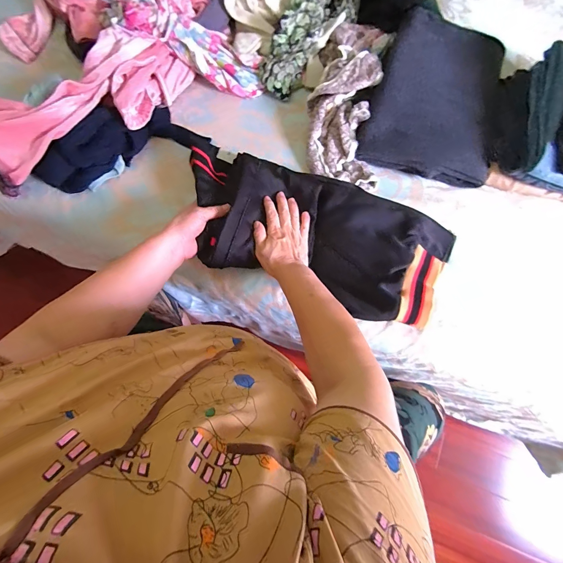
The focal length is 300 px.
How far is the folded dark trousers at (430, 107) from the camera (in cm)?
60.1
